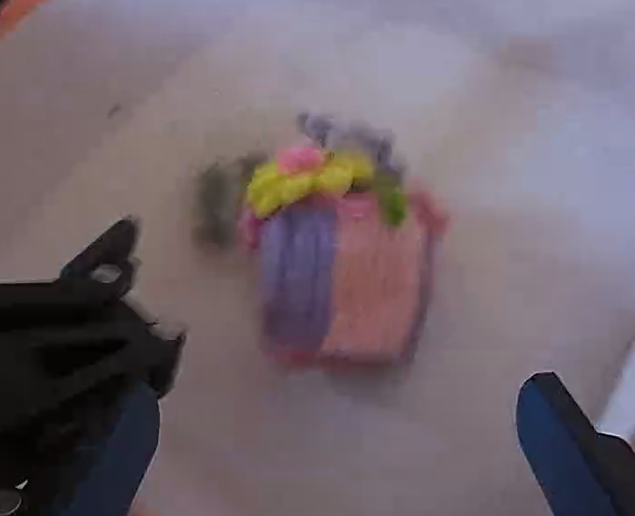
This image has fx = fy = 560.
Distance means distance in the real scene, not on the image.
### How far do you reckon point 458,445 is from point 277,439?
6.5 cm.

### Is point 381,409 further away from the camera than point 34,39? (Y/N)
N.

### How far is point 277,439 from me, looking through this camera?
19.6 cm.

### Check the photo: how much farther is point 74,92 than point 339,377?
5.3 cm.

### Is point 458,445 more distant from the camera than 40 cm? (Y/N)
N.

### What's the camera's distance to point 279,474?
18.9 cm.

